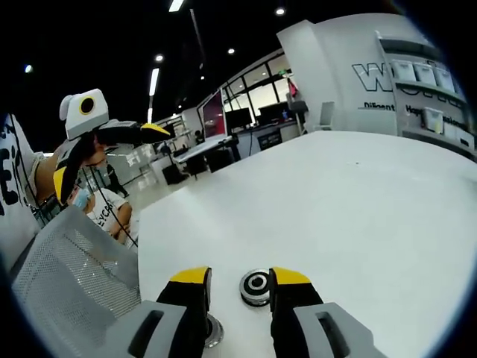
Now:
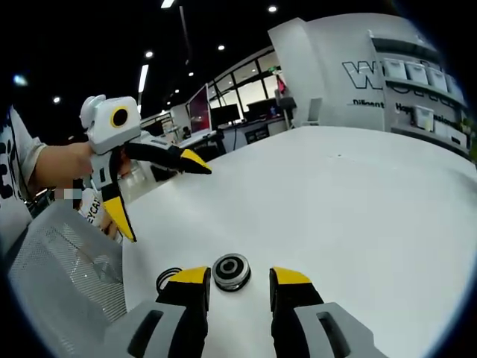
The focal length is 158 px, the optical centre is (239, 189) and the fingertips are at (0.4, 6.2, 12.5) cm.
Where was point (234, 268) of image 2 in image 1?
[263, 284]
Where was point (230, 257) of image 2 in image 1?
[259, 273]
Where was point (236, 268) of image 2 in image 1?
[265, 284]
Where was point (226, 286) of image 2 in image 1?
[254, 301]
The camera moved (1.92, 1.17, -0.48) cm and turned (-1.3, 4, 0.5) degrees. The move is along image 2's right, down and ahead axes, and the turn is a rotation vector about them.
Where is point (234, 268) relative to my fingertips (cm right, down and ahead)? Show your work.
Same point in image 1: (263, 284)
Lens distortion: too large to triangulate
Depth ≈ 15.4 cm
Right of the camera ≈ -0.6 cm
Down from the camera ≈ 8.3 cm
From the fingertips = (right, down, depth) − fingertips = (-0.6, 8.3, 15.4) − (0.4, 6.2, 12.5) = (-1.0, 2.1, 2.9) cm
Between the fingers? no
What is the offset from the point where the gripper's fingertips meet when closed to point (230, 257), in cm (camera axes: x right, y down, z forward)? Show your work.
Same point in image 1: (259, 273)
Lens distortion: too large to triangulate
Depth ≈ 16.9 cm
Right of the camera ≈ -1.1 cm
Down from the camera ≈ 7.7 cm
From the fingertips = (right, down, depth) − fingertips = (-1.1, 7.7, 16.9) − (0.4, 6.2, 12.5) = (-1.5, 1.5, 4.4) cm
Between the fingers? no
